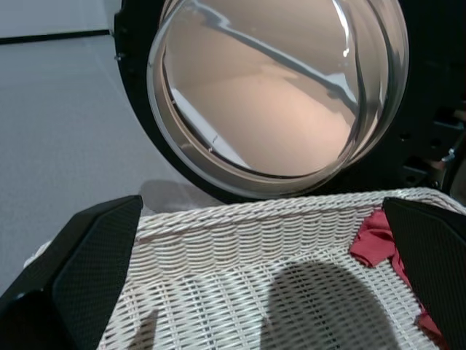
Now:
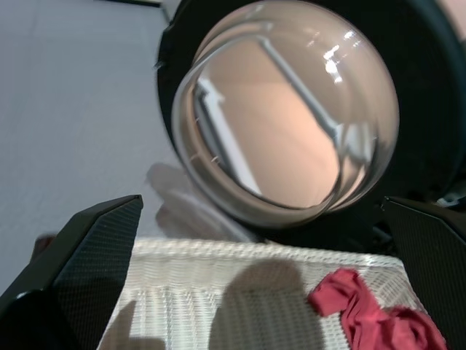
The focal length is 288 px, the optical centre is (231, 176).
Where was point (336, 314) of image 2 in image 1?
[384, 262]
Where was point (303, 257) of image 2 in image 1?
[332, 204]
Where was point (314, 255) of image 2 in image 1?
[343, 200]
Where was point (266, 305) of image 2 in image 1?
[305, 270]
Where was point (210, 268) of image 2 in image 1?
[233, 239]
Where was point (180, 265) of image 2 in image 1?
[197, 242]
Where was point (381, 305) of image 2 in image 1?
hidden
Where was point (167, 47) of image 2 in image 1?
[125, 29]
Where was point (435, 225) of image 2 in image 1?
on the gripper
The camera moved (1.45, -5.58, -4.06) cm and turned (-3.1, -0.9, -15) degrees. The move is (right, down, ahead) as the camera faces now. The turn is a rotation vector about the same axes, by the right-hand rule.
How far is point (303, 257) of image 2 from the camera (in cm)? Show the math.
Match in image 1: (332, 204)
Lens distortion: small
Corrected for the turn = (332, 204) rotated by (3.1, 0.9, 15) degrees = (328, 214)
Parallax in y = 214 - 257 = -43 px
Pixels from centre = 214 - 176 = 38 px
Depth = (focal length · move down - pixels from centre · move ahead) / parallax = (288 · (-5.58) - 38 · (-4.06)) / (-43) = (-1607.04 - (-154.28)) / (-43) = -1452.76 / (-43) = 33.8 cm
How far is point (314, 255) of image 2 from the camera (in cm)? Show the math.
Match in image 1: (343, 200)
Lens distortion: small
Corrected for the turn = (343, 200) rotated by (3.1, 0.9, 15) degrees = (339, 213)
Parallax in y = 213 - 255 = -42 px
Pixels from centre = 213 - 176 = 37 px
Depth = (focal length · move down - pixels from centre · move ahead) / parallax = (288 · (-5.58) - 37 · (-4.06)) / (-42) = (-1607.04 - (-150.22)) / (-42) = -1456.82 / (-42) = 34.7 cm
